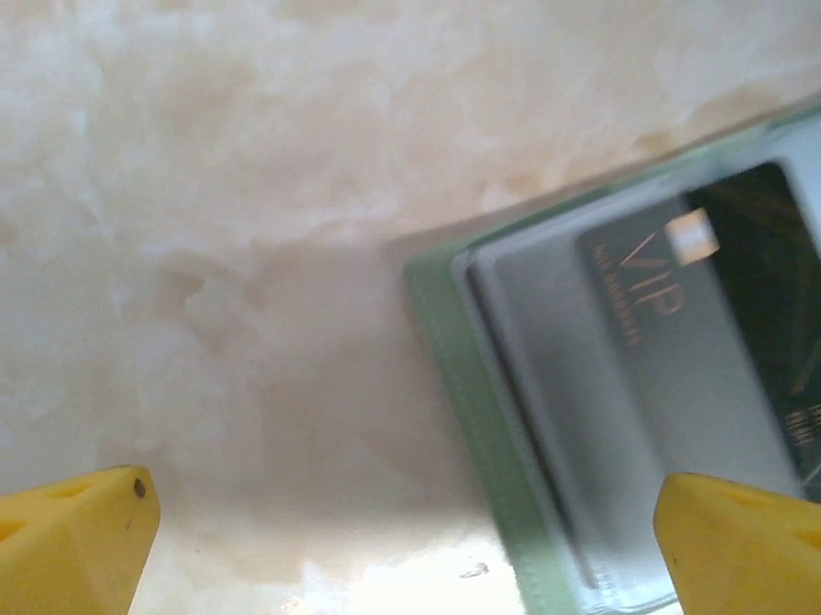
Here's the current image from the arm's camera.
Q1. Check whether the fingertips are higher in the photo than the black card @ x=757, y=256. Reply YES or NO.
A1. NO

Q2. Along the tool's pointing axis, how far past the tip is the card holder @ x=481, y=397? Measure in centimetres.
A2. 3.9 centimetres

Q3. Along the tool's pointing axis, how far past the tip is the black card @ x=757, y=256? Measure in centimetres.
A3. 4.4 centimetres

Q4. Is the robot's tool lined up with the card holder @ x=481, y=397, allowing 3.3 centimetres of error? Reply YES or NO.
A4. YES

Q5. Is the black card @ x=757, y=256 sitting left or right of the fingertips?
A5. Right

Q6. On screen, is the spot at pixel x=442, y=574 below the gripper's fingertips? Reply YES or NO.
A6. YES

